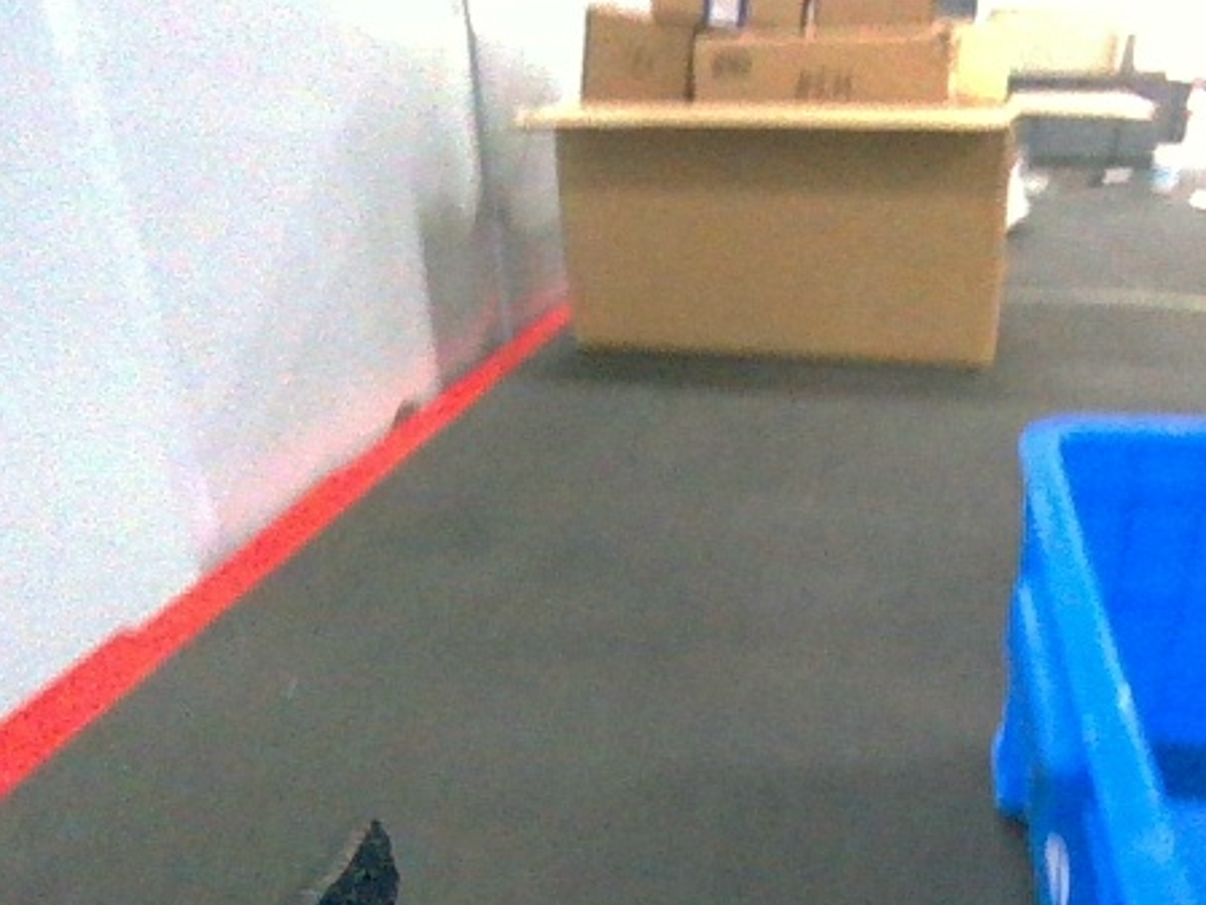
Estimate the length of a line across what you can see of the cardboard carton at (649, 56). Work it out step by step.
True span ≈ 10.9 cm
Edge pixels: (587, 52), (691, 60)
Span in the image = √((691 - 587)² + (60 - 52)²) = 104 px
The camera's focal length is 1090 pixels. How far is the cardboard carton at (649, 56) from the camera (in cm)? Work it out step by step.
Distance from the camera = focal length × true span / span in the image = 1090 × 10.9 / 104 = 114.2 cm
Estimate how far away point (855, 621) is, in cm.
66.9
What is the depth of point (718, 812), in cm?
50.3
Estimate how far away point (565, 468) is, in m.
0.90
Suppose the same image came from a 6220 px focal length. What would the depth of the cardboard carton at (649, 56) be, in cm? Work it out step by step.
Distance from the camera = focal length × true span / span in the image = 6220 × 10.9 / 104 = 651.9 cm
